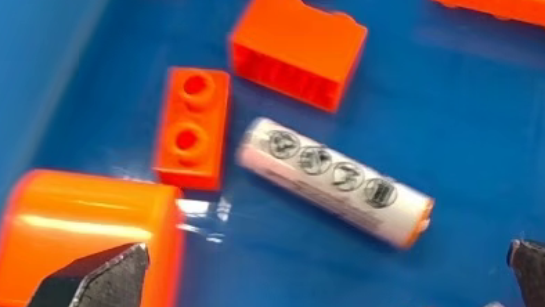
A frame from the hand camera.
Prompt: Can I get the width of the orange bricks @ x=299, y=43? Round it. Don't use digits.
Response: one inch

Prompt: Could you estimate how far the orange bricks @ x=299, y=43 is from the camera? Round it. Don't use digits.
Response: six inches

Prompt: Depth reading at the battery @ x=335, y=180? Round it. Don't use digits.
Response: six inches

